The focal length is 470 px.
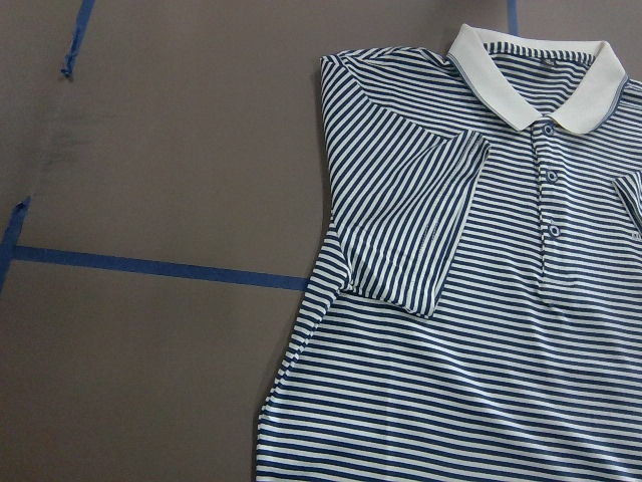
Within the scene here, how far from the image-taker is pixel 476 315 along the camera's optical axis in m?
0.354

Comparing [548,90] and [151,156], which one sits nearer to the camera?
[151,156]

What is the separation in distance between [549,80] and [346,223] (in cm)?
26.5

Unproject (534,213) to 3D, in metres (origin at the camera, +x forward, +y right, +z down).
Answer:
(0.395, 0.180, -0.026)

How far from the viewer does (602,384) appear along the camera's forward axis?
0.353m

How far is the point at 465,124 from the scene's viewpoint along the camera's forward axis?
420mm

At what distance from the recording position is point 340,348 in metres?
0.331

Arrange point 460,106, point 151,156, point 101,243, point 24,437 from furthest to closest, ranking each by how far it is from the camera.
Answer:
point 460,106 > point 151,156 > point 101,243 > point 24,437

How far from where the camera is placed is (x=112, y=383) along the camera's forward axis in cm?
30.4

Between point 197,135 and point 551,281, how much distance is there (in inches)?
12.10

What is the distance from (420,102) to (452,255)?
0.482 feet

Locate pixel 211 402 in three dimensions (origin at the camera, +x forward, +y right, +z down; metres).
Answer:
(0.310, -0.073, 0.105)

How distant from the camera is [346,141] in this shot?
388 millimetres

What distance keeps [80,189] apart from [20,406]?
15.2 cm

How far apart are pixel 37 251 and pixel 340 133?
0.800 feet

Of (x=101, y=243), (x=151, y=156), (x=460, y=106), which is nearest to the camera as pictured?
(x=101, y=243)

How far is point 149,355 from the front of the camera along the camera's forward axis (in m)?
0.313

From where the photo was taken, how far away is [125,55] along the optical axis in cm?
38.7

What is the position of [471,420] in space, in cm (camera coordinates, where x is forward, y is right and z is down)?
(32.8, 10.6, 12.4)

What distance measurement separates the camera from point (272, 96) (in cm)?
39.8

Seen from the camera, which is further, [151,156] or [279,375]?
[151,156]

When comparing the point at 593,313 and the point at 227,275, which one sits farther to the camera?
the point at 593,313

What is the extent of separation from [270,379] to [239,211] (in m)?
0.127
